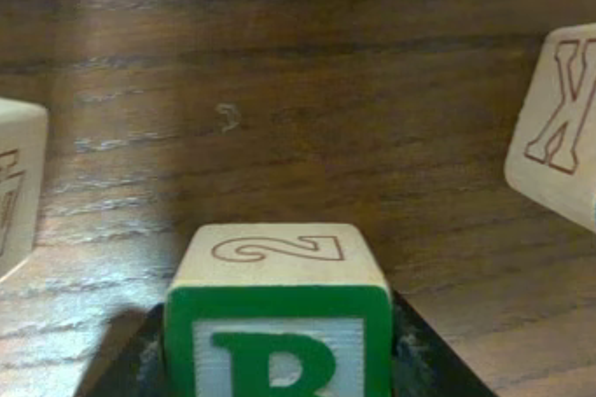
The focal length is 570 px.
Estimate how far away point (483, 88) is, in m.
0.102
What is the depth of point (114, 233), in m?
0.106
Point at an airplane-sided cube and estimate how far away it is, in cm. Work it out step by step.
Location: (278, 312)
Endpoints: (165, 341), (390, 341)
Span in pixels = 390 - 165 = 225 px
True span ≈ 3.1 cm
Distance = focal length · true span / span in pixels = 570 · 3.1 / 225 = 7.9 cm
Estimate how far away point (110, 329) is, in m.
0.108
